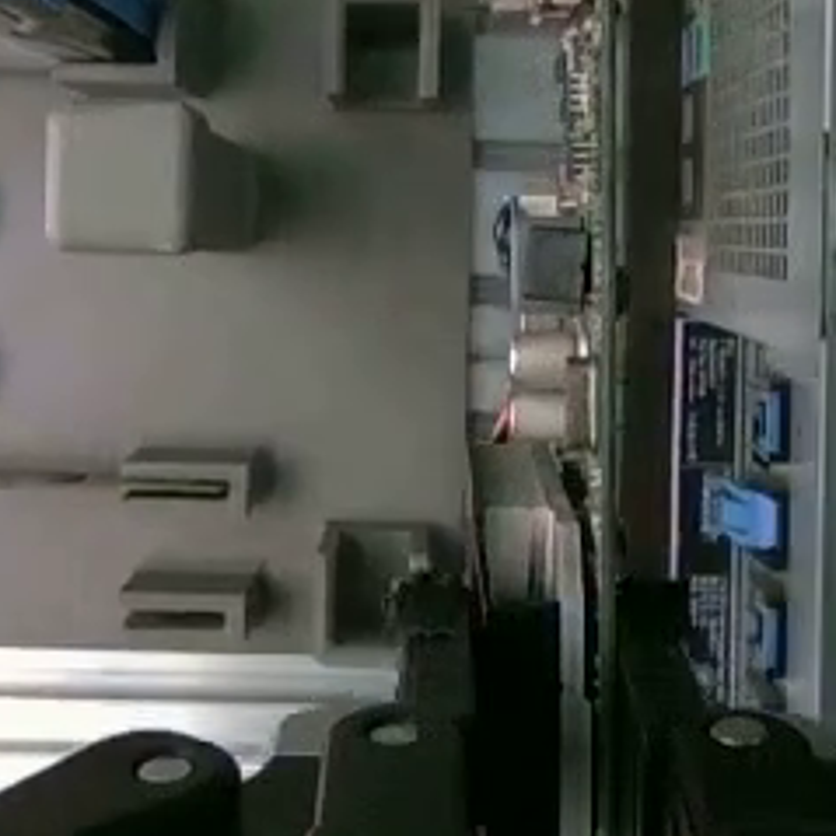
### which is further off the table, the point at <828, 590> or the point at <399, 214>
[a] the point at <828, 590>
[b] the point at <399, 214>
[a] the point at <828, 590>

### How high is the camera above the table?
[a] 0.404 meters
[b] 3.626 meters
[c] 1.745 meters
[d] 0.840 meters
[a] 0.404 meters

